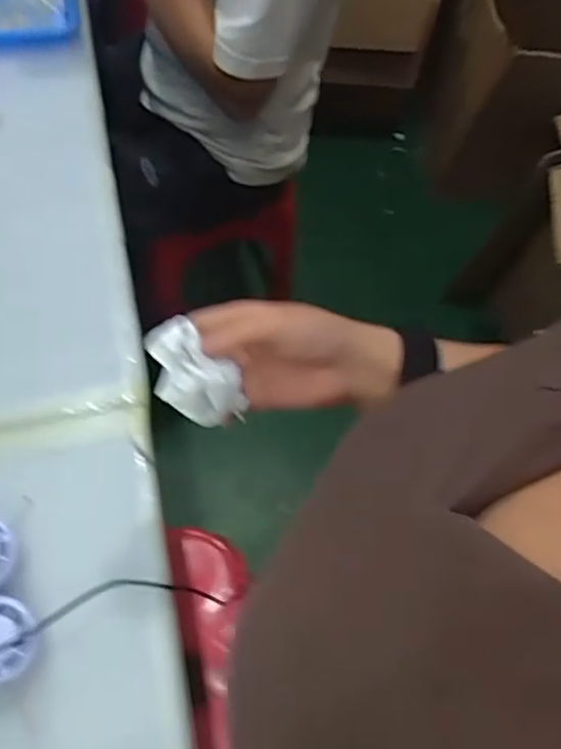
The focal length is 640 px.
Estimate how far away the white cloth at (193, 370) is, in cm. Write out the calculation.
Edge pixels: (150, 330), (242, 420)
Real span: about 7.2 cm
Span in pixels = sqrt((242 - 150)^2 + (420 - 330)^2) = 129 px
Depth = focal length * real span / span in pixels = 640 * 7.2 / 129 = 35.7 cm
